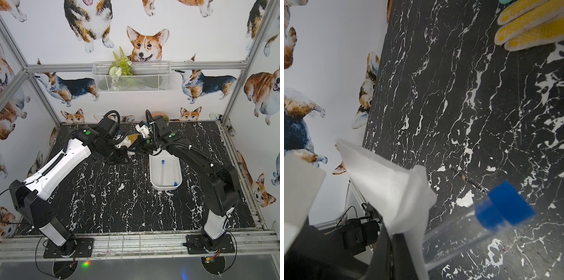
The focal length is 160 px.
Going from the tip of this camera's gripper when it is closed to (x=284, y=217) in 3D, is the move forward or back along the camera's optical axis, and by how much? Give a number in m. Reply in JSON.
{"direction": "back", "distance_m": 0.047}

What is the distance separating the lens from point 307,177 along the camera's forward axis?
6.2 cm

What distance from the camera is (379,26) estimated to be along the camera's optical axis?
554mm

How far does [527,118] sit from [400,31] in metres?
0.419

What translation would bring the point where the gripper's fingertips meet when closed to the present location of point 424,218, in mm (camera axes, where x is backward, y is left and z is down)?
(-3, -18, -7)

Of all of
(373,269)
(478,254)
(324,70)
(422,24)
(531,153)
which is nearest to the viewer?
(373,269)

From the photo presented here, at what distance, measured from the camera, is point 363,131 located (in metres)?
0.661

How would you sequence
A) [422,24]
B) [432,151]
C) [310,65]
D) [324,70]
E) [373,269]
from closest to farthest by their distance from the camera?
[373,269], [432,151], [422,24], [310,65], [324,70]

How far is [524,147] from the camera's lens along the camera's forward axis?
0.863ft

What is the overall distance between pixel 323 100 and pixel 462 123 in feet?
1.565

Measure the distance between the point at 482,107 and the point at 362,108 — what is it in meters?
0.481

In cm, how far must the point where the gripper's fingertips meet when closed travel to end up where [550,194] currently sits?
23.5

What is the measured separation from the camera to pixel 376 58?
58.9 centimetres

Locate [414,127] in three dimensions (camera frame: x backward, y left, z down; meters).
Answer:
(-0.419, 0.029, -0.032)

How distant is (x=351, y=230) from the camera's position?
0.420m

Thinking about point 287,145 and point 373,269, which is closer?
point 373,269

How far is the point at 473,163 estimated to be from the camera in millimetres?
311

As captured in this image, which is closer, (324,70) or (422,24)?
(422,24)

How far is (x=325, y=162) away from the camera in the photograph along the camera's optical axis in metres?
0.587

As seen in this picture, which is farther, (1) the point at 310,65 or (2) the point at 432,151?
(1) the point at 310,65

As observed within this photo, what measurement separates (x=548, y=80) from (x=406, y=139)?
0.970 feet

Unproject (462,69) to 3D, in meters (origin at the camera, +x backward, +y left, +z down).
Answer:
(-0.335, -0.073, -0.132)

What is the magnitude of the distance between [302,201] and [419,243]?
0.254ft

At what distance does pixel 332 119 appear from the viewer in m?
0.547

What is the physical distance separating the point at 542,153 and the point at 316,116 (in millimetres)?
610

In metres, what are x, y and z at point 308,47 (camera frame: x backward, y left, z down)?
(-0.426, 0.356, -0.268)

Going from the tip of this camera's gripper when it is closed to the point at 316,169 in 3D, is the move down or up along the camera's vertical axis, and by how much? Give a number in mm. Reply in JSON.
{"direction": "up", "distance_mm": 38}
